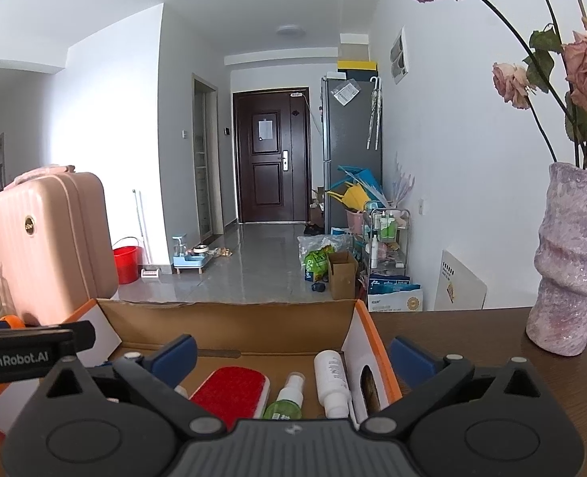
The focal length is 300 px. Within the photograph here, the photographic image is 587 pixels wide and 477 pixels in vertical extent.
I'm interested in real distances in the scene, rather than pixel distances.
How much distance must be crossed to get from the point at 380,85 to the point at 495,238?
7.418ft

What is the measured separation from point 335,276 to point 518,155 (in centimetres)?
156.9

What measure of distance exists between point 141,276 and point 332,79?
2663 mm

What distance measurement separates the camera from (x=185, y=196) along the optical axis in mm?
3073

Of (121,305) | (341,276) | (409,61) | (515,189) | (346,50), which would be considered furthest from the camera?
(346,50)

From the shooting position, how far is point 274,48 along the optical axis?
3.708 m

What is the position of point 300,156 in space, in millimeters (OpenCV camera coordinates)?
(103, -1261, 4489)

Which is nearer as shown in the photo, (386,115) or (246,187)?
(386,115)

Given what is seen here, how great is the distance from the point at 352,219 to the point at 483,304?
1724 millimetres

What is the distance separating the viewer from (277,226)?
4543mm

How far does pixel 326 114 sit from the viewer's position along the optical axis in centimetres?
267.8

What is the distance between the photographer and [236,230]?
4.434 metres

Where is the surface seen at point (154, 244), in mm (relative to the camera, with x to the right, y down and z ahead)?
(-1334, 32, 2655)

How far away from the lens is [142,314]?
1.052ft

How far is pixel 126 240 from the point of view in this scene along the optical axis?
267.0 cm

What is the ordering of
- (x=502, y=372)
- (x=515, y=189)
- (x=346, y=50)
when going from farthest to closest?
(x=346, y=50) → (x=515, y=189) → (x=502, y=372)

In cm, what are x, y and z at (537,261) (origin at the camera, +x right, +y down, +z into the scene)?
(32.6, 2.1, 29.9)

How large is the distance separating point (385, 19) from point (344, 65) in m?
0.747

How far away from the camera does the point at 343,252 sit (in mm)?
2346

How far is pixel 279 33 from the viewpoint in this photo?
3.175 m

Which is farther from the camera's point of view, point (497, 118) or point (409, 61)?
point (409, 61)

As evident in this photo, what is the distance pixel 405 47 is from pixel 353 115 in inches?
42.16
